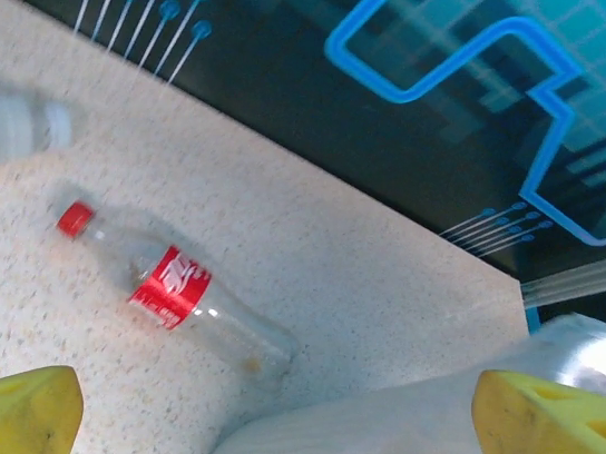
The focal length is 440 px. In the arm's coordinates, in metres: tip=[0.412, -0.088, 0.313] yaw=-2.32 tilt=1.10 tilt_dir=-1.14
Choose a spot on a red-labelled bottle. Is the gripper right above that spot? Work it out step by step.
Red-labelled bottle: at (178, 294)
Going straight down, the gripper lands at: (28, 439)
Error right in the picture: about 0.076 m
Error up in the picture: about 0.109 m
Picture right, in the arm's axes = (cos(yaw), sin(yaw)) = (cos(-2.32), sin(-2.32)) = (-0.681, -0.732)
Picture up, in the arm's axes = (-sin(yaw), cos(yaw)) = (0.732, -0.681)
Move = error right * picture right + error up * picture up = 0.076 * (-0.681, -0.732) + 0.109 * (0.732, -0.681) = (0.028, -0.130) m
Target = tip + move = (0.412, -0.088) + (0.028, -0.130) = (0.440, -0.218) m
Length of the move = sqrt(0.028^2 + (-0.130)^2) = 0.133 m
Lined up (within 0.02 m)? 0.133 >= 0.02, so no
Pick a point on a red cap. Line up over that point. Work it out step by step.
Red cap: at (75, 219)
Going straight down, the gripper lands at: (28, 439)
Error right in the picture: about -0.011 m (as if seen from straight overhead; perspective puts the point's pixel right of the landing spot)
Error up in the picture: about 0.157 m
Picture right, in the arm's axes = (cos(yaw), sin(yaw)) = (cos(-2.32), sin(-2.32)) = (-0.681, -0.732)
Picture up, in the arm's axes = (-sin(yaw), cos(yaw)) = (0.732, -0.681)
Move = error right * picture right + error up * picture up = -0.011 * (-0.681, -0.732) + 0.157 * (0.732, -0.681) = (0.122, -0.099) m
Target = tip + move = (0.412, -0.088) + (0.122, -0.099) = (0.534, -0.187) m
Length of the move = sqrt(0.122^2 + (-0.099)^2) = 0.157 m
Lined up to begin with (within 0.02 m)? 0.157 >= 0.02, so no
